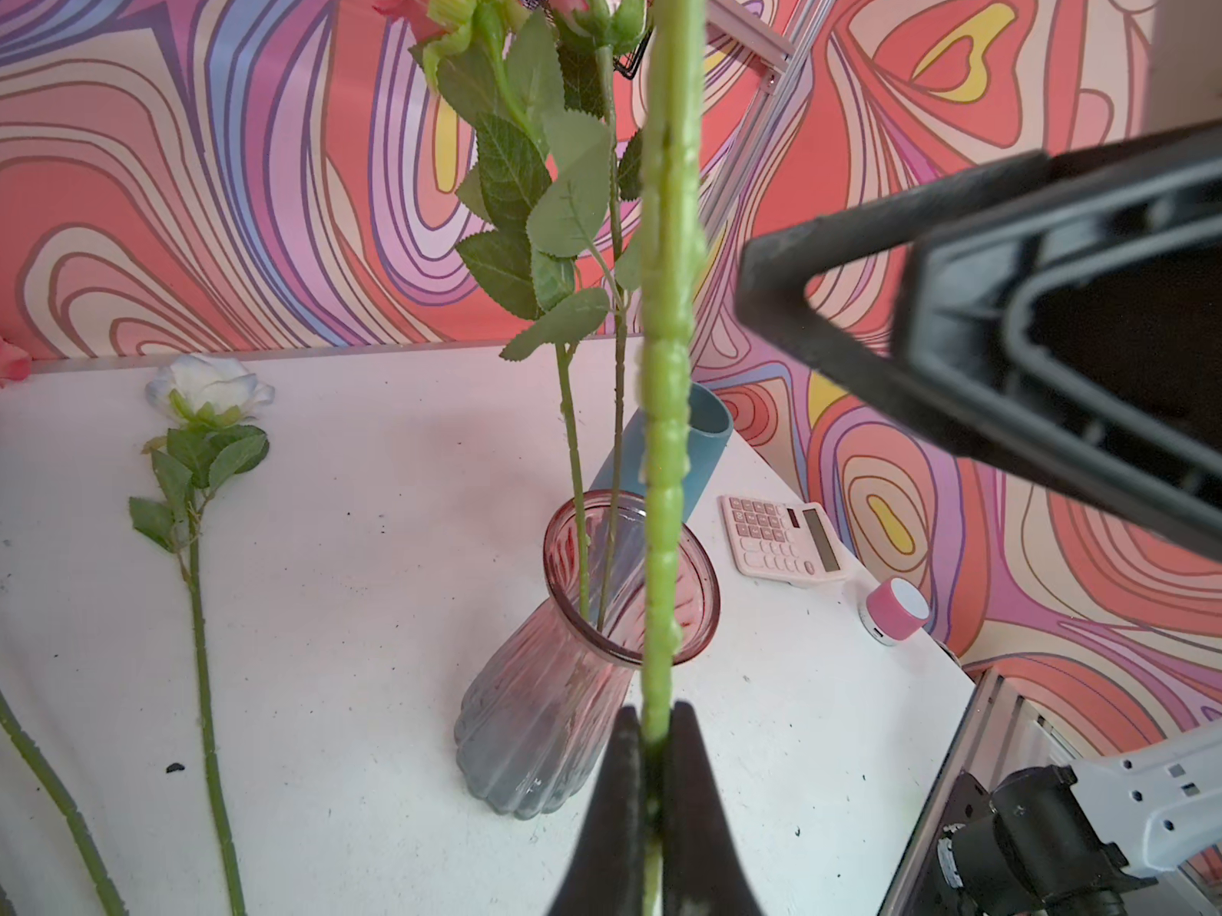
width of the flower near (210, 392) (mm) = 55
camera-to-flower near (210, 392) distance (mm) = 430
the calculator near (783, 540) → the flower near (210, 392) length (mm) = 612
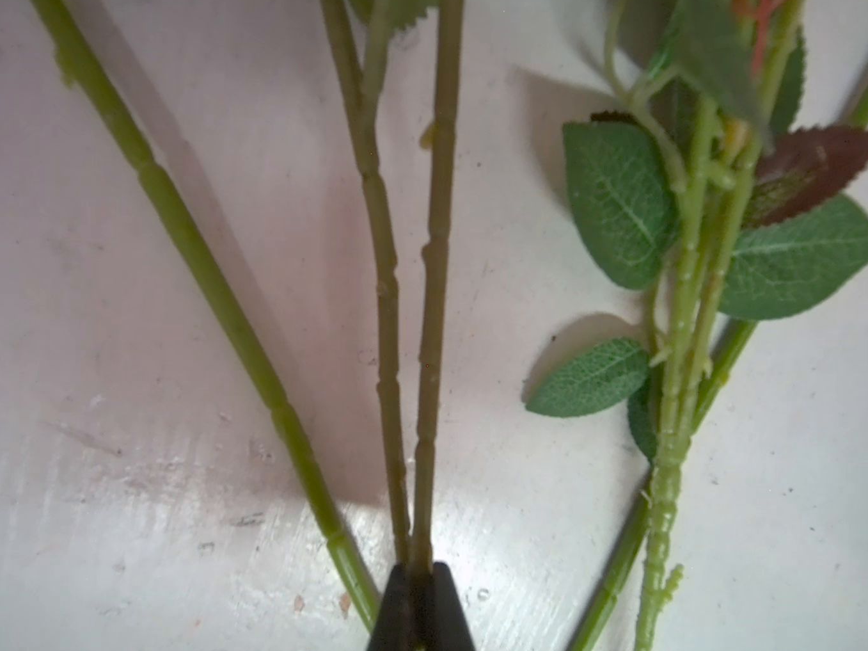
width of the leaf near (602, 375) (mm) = 16
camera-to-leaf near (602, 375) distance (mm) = 113
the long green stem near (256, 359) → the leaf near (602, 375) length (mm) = 87
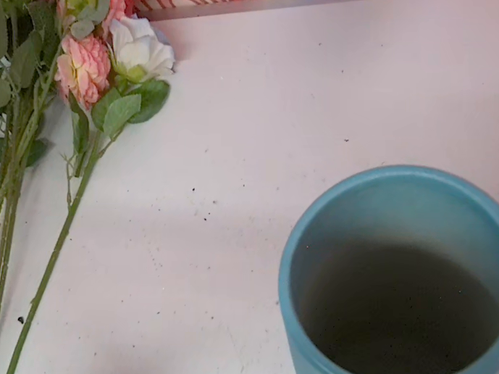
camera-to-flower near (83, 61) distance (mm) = 487
